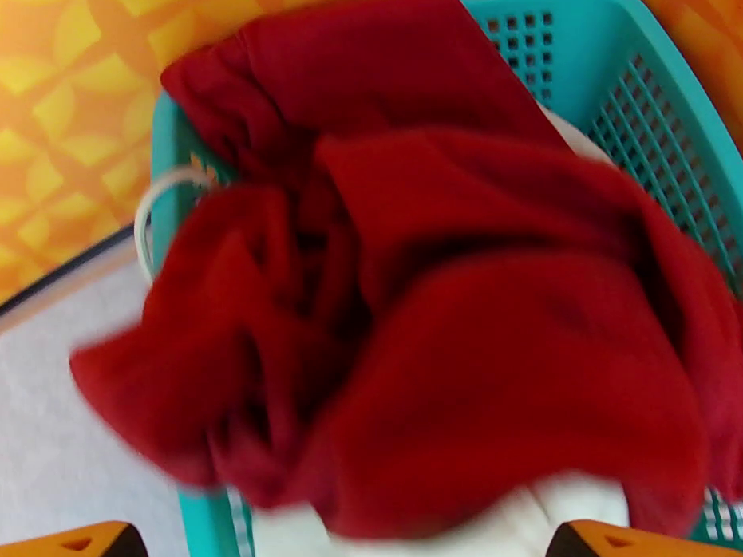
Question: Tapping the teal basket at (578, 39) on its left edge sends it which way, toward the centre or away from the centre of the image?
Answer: Away from the centre

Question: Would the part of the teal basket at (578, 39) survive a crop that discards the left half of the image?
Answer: Yes

